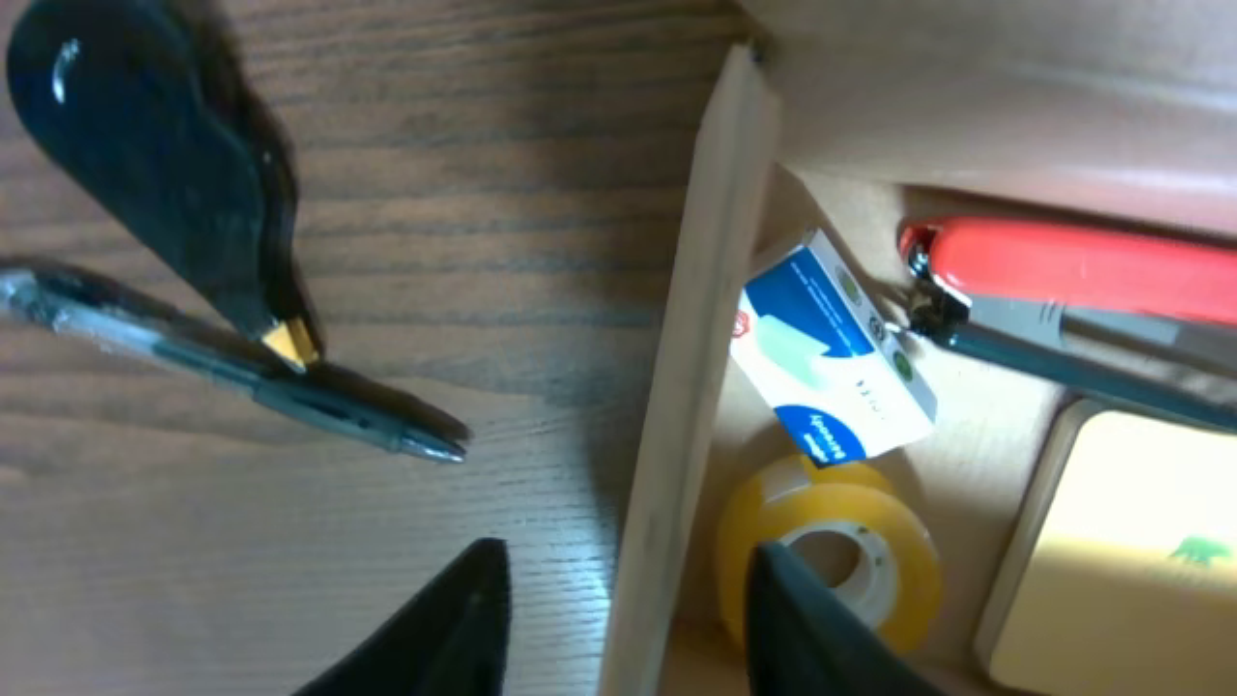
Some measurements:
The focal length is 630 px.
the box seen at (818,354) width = 0.033 m.
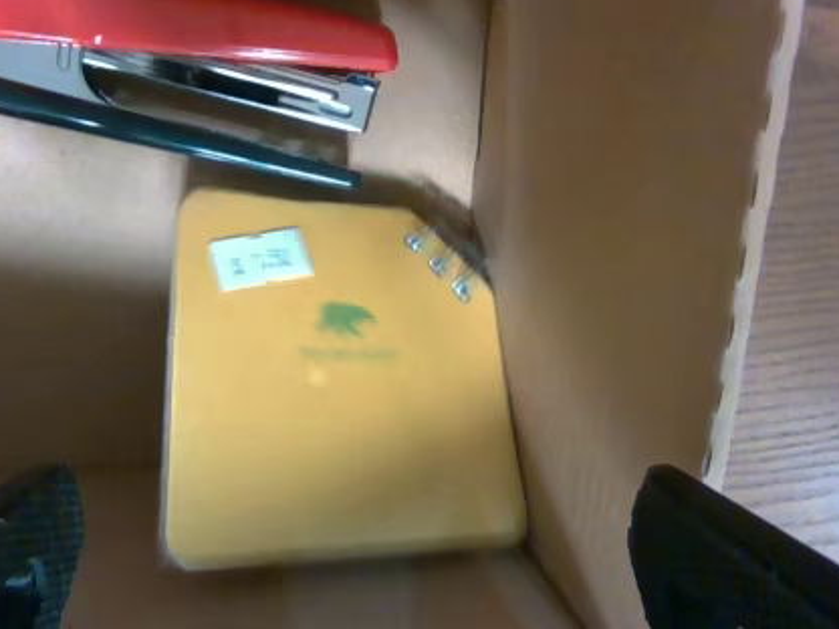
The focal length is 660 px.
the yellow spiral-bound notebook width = 0.079 m.
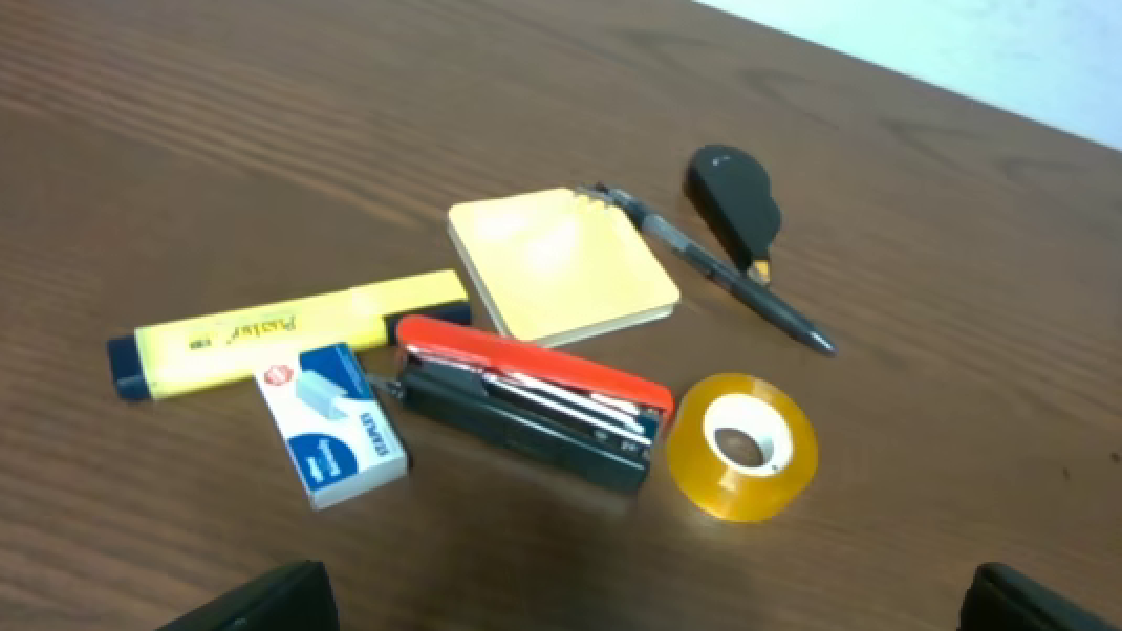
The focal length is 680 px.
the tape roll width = 0.054 m.
